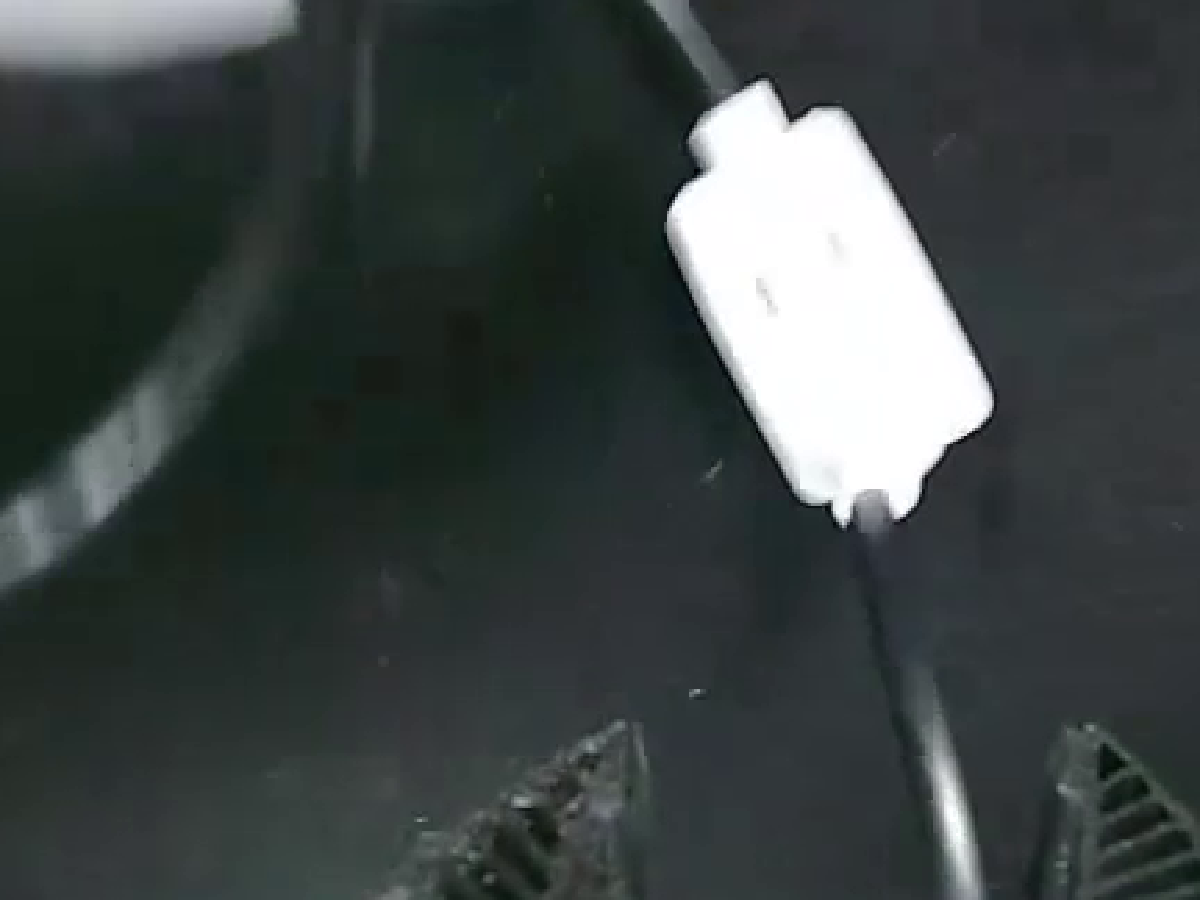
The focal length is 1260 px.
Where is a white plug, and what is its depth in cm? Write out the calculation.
Location: (826, 309)
Edge pixels: (724, 352), (923, 252)
Apparent span = √((923 − 724)² + (352 − 252)²) = 223 px
Actual span ≈ 3.1 cm
Depth = focal length × actual span / apparent span = 1260 × 3.1 / 223 = 17.5 cm
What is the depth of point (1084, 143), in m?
0.196
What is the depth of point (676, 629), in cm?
20.6
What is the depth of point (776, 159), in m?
0.176
